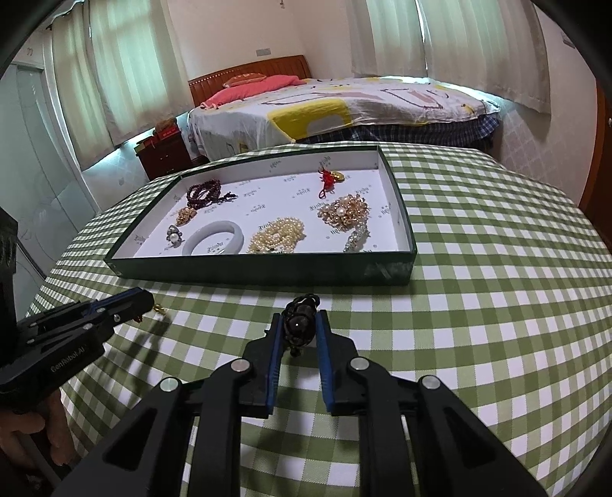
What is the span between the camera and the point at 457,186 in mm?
247

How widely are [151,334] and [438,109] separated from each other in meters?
1.09

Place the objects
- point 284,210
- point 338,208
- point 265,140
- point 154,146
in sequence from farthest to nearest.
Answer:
point 154,146, point 265,140, point 284,210, point 338,208

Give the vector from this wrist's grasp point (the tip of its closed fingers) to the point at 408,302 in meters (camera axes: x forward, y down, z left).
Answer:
(0.024, -0.008, -0.078)

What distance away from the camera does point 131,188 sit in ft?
6.52

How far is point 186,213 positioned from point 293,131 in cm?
34.1

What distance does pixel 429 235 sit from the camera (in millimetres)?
196

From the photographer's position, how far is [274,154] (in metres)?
0.32

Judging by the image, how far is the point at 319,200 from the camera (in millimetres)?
265

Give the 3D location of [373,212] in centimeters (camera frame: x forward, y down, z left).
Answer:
(23.0, -5.2, -7.8)

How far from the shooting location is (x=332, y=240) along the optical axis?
21.2cm

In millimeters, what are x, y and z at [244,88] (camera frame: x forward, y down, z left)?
(1624, -1559, 476)

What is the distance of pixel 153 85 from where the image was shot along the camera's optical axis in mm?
1457

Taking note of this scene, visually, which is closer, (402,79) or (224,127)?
(224,127)

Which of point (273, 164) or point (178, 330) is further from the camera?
point (273, 164)

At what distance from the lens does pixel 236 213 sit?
0.28 meters

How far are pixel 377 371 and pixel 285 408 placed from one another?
0.08 m

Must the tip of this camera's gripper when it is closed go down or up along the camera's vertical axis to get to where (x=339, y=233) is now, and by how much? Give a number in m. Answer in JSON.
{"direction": "up", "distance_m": 0.064}

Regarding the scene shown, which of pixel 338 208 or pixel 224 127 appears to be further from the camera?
pixel 224 127

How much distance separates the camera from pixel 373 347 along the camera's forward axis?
0.449 feet

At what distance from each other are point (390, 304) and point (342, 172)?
0.22 m

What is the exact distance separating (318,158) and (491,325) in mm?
290

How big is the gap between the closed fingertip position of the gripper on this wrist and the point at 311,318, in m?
0.01

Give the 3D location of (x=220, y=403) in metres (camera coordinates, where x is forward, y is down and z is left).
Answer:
(0.056, 0.041, 0.022)

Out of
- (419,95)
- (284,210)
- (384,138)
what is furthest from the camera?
(419,95)

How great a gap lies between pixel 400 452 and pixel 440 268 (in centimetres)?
16.4

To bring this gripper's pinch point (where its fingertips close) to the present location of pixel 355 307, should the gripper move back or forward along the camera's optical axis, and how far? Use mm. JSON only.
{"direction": "forward", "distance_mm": 32}
